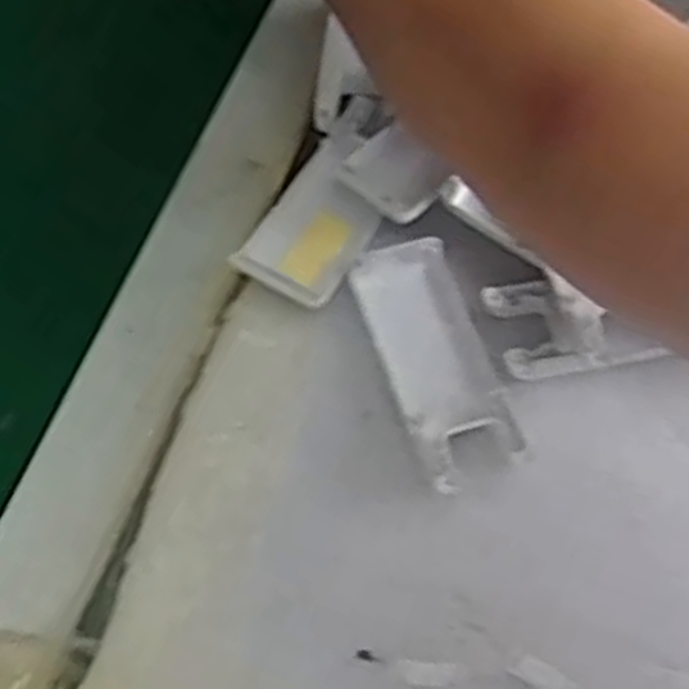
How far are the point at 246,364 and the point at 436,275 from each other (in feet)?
0.273

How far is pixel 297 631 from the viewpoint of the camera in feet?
1.087

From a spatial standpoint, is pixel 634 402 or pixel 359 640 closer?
pixel 359 640

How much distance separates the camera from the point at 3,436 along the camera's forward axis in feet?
1.735

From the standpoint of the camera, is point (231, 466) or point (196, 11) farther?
point (196, 11)

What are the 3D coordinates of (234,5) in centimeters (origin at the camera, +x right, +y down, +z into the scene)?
(-8.3, -25.9, 77.4)

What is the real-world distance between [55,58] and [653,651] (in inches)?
28.40

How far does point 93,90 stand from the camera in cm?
87.3

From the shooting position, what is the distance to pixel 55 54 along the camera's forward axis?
862mm

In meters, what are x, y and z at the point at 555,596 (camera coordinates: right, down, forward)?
(0.072, 0.086, 0.341)

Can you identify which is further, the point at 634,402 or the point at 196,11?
the point at 196,11

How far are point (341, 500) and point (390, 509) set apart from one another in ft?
0.057

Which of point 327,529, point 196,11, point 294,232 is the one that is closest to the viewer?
point 327,529

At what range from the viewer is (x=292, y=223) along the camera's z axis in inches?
15.68

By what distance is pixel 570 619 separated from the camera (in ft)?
1.105

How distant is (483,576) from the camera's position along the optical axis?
0.342 meters

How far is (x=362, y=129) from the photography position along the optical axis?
42.8cm

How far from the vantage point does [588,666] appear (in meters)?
0.328

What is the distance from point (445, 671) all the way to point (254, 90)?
0.278 m

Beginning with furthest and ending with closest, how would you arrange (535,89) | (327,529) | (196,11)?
1. (196,11)
2. (327,529)
3. (535,89)

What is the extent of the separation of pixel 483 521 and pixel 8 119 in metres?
0.694

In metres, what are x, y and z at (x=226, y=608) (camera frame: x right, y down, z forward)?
(-0.038, 0.086, 0.333)

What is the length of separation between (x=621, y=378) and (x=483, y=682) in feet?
0.407
